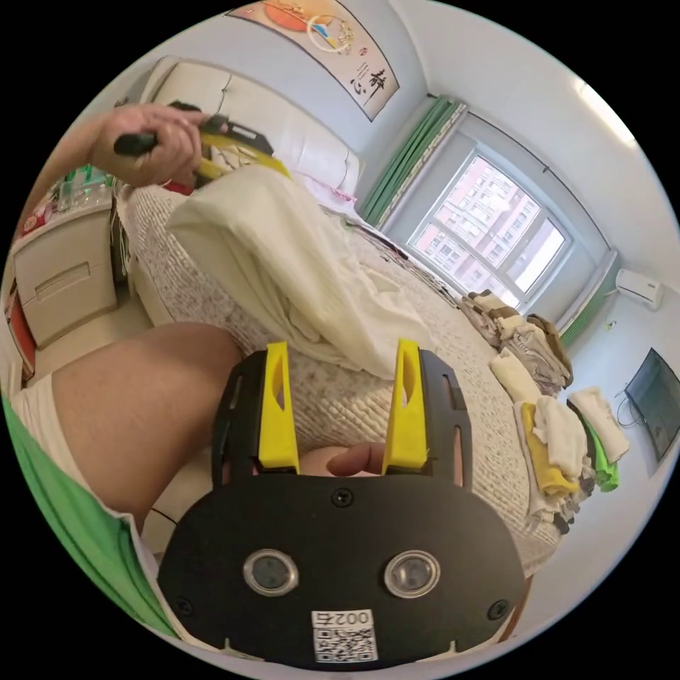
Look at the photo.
Q: How much extra depth does pixel <457, 243> have over pixel <460, 314>? In centimetres, please. No need to be exact. Digits only.
A: 128
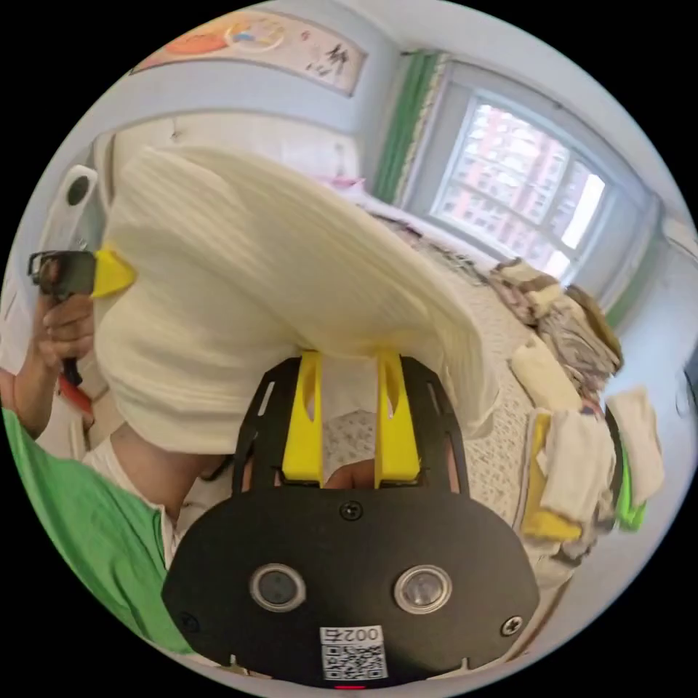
Q: How much extra depth does pixel <422, 195> have over pixel <386, 451>? In centimetres, please. No need to be exact. Digits only.
A: 186
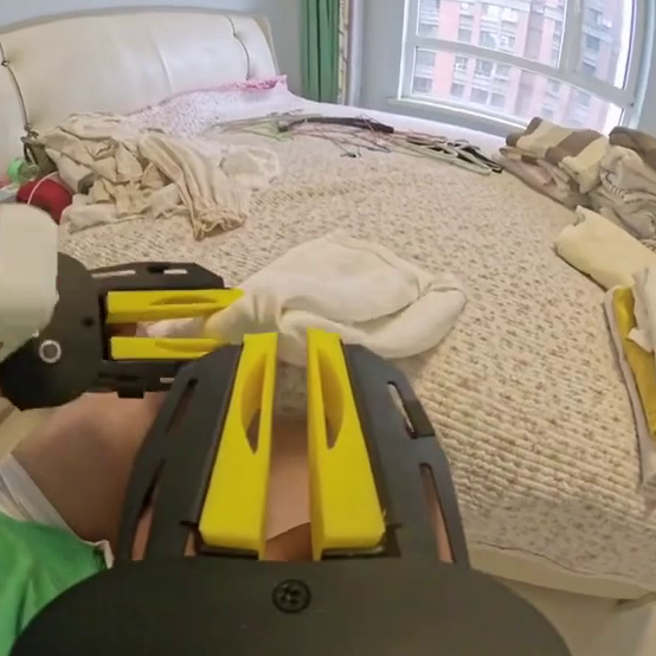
Q: How much extra depth does pixel <346, 185> have over pixel <63, 534>? In centimetres, please. No need to be exact. Digits only.
A: 56
